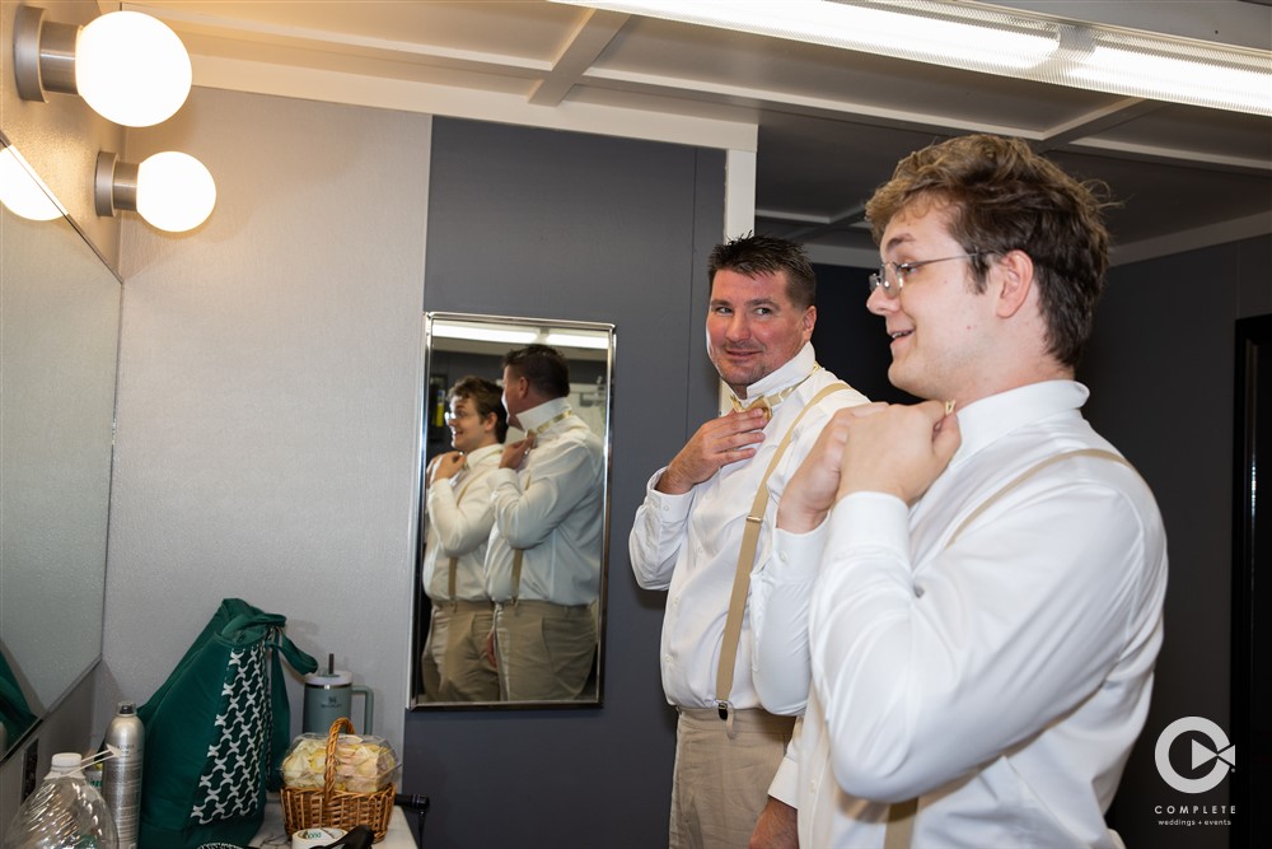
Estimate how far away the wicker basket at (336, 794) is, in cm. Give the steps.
Edges: (340, 717), (340, 829)
Real size ≈ 24.4 cm
Apparent size = 829 - 717 = 112 px
Focal length ≈ 1070 px
Depth = focal length * real size / apparent size = 1070 * 24.4 / 112 = 233.1 cm
